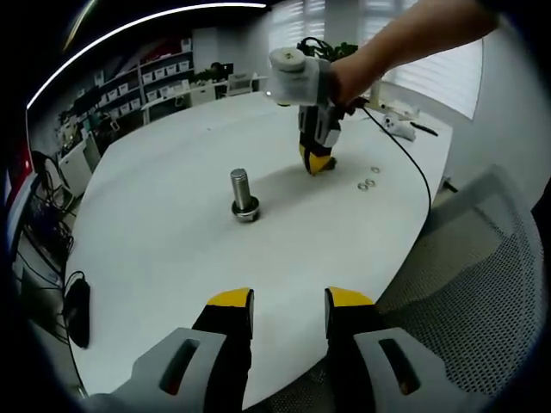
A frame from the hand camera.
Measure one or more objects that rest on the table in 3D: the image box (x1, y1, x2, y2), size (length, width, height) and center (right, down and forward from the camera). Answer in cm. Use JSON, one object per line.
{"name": "silver metal bolt", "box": [231, 169, 260, 222], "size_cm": [3.4, 2.3, 6.9], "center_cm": [-3.9, -1.0, 22.4]}

